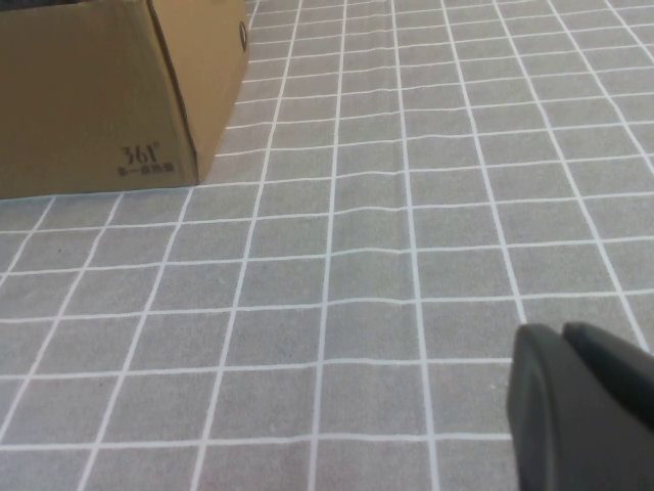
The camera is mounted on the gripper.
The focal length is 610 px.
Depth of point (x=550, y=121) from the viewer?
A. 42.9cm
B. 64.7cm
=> A
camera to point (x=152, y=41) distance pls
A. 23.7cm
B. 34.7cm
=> B
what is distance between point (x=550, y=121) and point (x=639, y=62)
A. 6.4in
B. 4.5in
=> B
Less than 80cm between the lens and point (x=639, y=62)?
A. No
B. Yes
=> B
